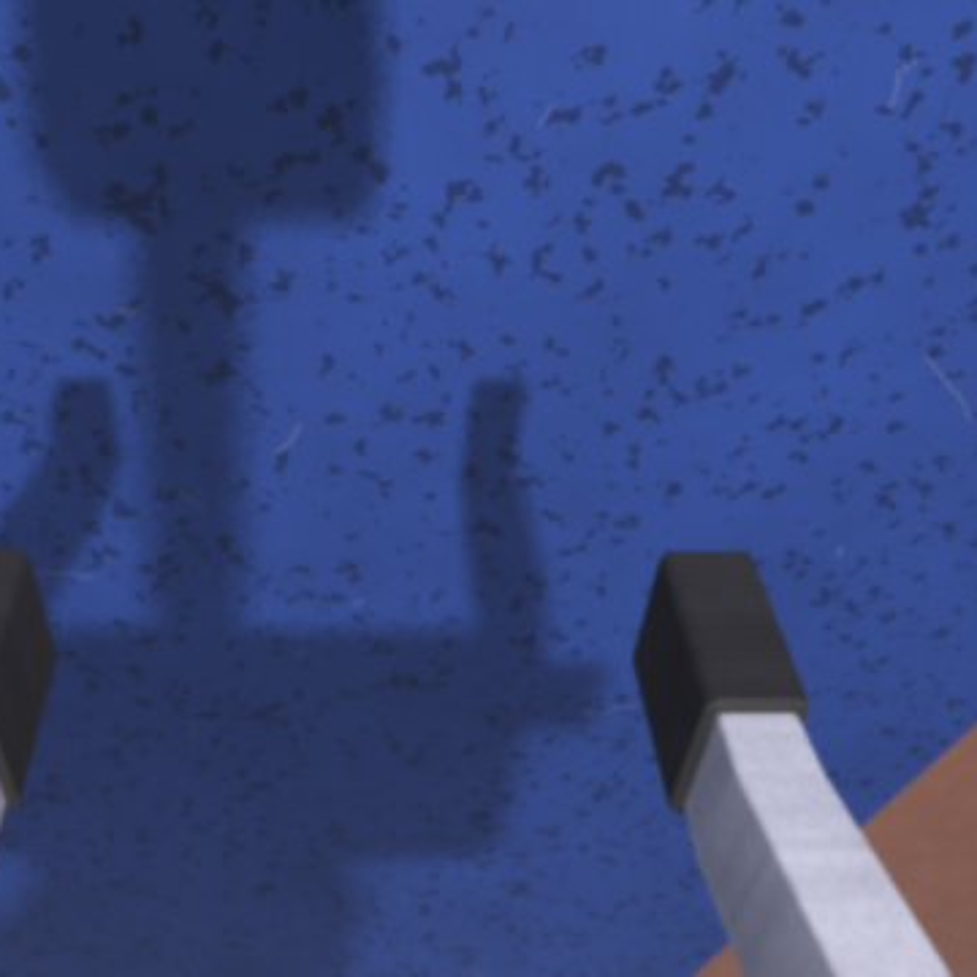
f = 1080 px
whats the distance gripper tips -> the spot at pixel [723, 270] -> 13.4 centimeters.
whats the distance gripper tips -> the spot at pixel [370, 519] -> 14.5 centimeters.
